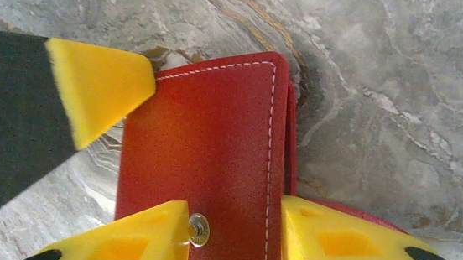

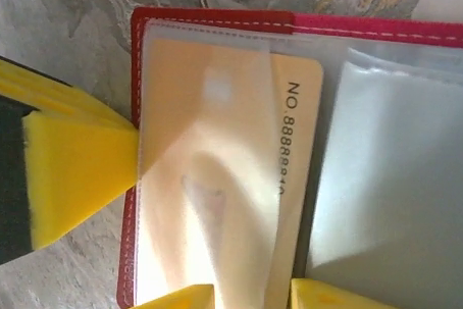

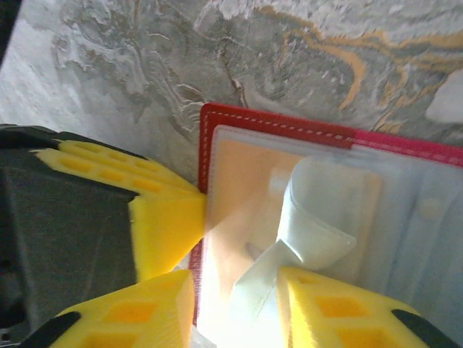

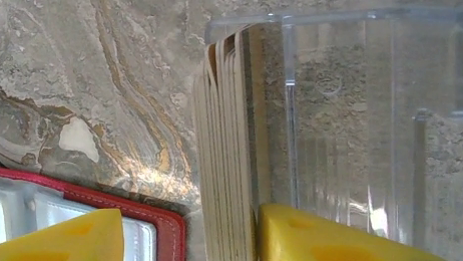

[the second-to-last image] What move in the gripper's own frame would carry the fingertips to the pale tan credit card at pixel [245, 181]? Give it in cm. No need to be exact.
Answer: 0 cm right, 3 cm up and 2 cm forward, relative to the hand.
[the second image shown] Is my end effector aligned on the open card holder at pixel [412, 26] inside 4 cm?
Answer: No
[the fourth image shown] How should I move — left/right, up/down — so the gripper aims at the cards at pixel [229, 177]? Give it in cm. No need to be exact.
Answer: It needs 1 cm right and 1 cm up.
